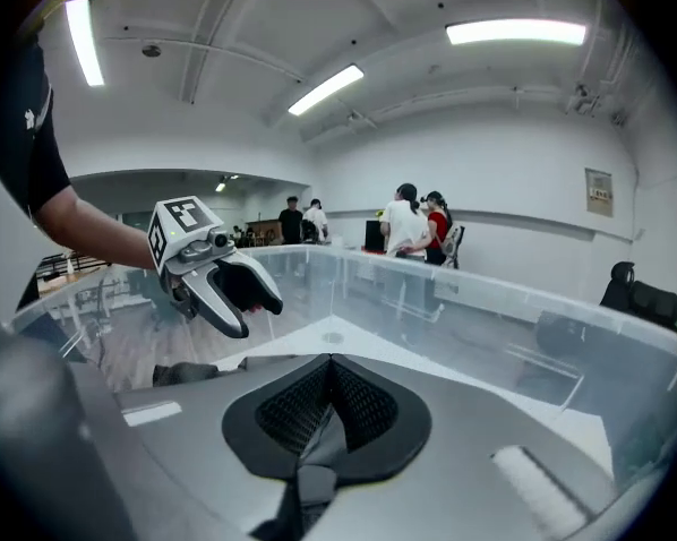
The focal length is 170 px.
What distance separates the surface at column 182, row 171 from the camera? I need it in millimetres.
1958 millimetres.
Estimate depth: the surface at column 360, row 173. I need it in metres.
3.032 metres.
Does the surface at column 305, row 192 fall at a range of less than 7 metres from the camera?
Yep.
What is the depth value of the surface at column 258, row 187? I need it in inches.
207.6 inches.
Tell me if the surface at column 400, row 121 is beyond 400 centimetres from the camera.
Nope.
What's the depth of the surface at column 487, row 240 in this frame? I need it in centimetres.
192.1 centimetres.
